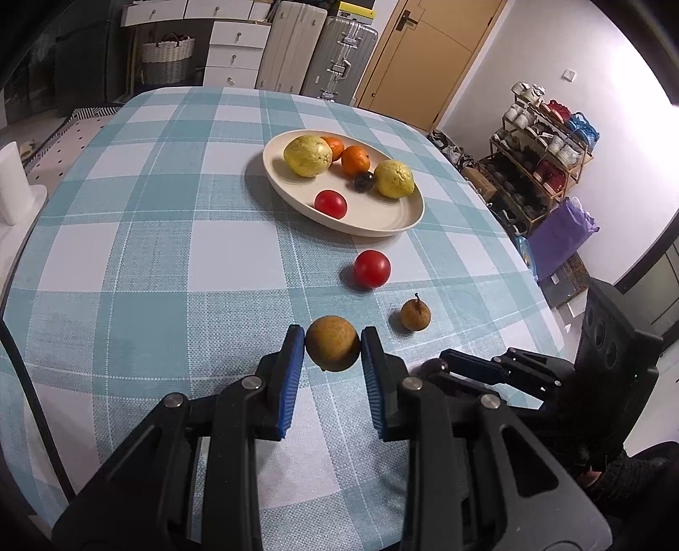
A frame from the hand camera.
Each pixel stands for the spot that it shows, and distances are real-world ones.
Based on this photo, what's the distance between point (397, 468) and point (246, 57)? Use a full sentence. distance from point (397, 468) to point (246, 57) is roughly 2.1 m
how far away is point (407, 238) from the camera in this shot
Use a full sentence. The range from the camera to point (407, 238) is 0.3 m.
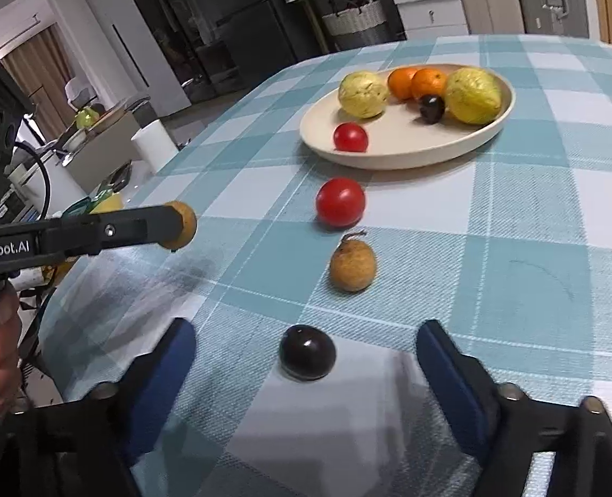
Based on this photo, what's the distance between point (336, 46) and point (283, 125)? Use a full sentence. distance from point (336, 46) to point (283, 125) is roughly 1.8 m
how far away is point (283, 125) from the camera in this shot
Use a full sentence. The range from the camera to point (283, 125) is 0.4 m.
